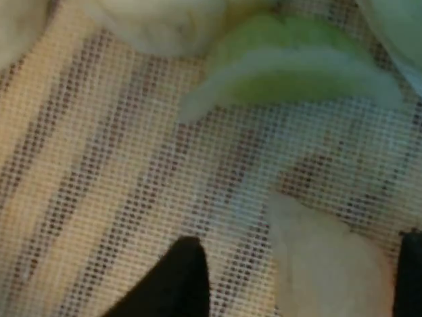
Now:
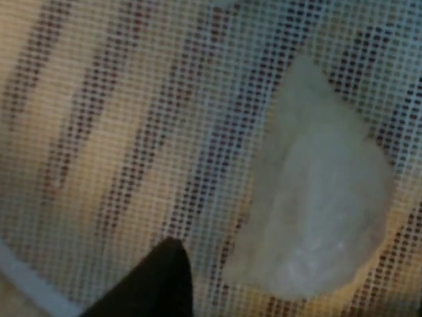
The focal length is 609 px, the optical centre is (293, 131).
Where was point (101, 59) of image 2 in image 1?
[79, 163]
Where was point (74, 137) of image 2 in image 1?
[46, 233]
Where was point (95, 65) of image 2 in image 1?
[73, 168]
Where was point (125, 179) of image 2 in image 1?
[88, 273]
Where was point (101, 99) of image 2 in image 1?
[74, 198]
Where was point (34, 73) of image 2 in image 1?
[17, 173]
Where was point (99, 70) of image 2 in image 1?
[76, 173]
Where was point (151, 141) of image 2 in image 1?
[116, 238]
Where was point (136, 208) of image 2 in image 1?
[96, 299]
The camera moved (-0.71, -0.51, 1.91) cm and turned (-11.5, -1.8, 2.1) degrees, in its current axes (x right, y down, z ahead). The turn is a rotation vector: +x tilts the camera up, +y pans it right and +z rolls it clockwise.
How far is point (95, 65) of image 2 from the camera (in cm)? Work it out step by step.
Match in image 1: (73, 168)
Lens distortion: small
With the camera's turn undone = (73, 168) rotated by (11.5, 1.8, -2.1) degrees = (92, 53)
Disparity in y = 53 - 65 = -12 px
Pixels from centre = 53 - 131 = -78 px
Depth = (focal length * move down - pixels from centre * move ahead) / disparity = (609 * (-0.51) - (-78) * 1.91) / (-12) = (-310.59 - (-148.98)) / (-12) = -161.61 / (-12) = 13.5 cm
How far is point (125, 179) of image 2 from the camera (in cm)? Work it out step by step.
Match in image 1: (88, 273)
Lens distortion: small
With the camera's turn undone = (88, 273) rotated by (11.5, 1.8, -2.1) degrees = (117, 154)
Disparity in y = 154 - 179 = -25 px
Pixels from centre = 154 - 131 = 23 px
Depth = (focal length * move down - pixels from centre * move ahead) / disparity = (609 * (-0.51) - 23 * 1.91) / (-25) = (-310.59 - 43.93) / (-25) = -354.52 / (-25) = 14.2 cm
